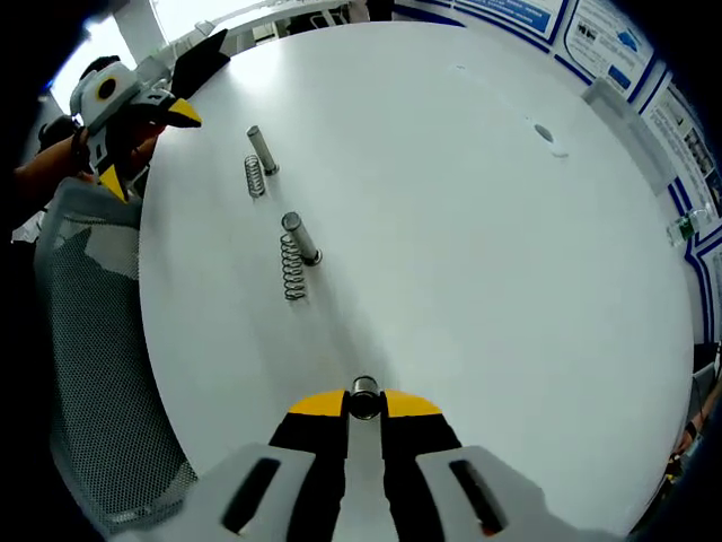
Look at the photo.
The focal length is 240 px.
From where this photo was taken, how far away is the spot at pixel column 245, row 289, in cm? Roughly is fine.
17
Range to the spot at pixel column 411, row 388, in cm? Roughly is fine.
15
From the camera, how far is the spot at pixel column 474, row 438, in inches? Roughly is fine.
5
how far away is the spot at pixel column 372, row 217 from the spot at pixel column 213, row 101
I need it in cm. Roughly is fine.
41
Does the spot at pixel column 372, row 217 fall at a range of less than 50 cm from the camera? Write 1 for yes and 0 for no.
1
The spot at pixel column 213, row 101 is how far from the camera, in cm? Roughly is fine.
28
